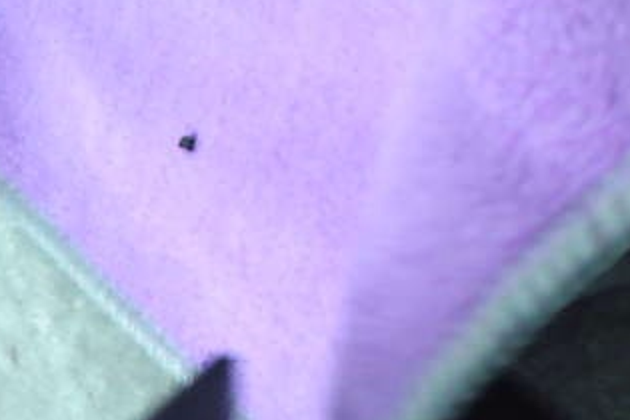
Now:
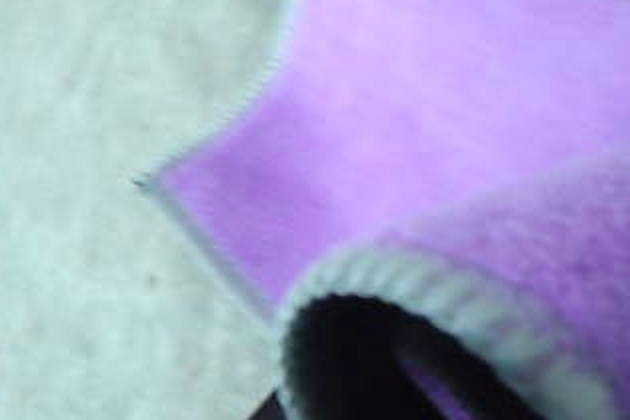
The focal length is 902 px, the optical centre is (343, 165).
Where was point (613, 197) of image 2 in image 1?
moved
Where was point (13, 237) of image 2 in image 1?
out of view
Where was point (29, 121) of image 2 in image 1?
out of view
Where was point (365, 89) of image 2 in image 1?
out of view
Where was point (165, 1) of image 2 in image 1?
out of view
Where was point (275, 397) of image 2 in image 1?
on the gripper
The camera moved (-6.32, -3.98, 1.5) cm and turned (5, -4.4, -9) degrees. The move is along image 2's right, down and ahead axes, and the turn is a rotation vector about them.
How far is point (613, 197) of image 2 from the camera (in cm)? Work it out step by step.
Match in image 1: it moved, so can't triangulate
Depth ~ 9.4 cm
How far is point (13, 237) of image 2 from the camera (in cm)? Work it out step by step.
Match in image 1: out of view, so can't triangulate
Depth ~ 38.2 cm
